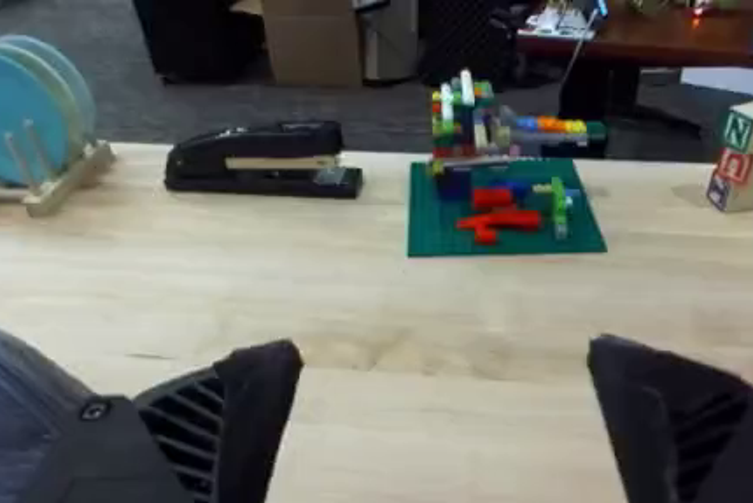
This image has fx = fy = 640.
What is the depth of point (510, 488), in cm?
34.6
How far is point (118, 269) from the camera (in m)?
0.508
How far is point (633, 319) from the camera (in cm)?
45.1
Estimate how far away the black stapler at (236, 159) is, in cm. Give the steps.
True size ≈ 15.9 cm
Endpoints: (168, 159), (337, 159)
Size in pixels = 337 - 168 = 169 px
Depth = focal length · true size / size in pixels = 640 · 15.9 / 169 = 60.2 cm
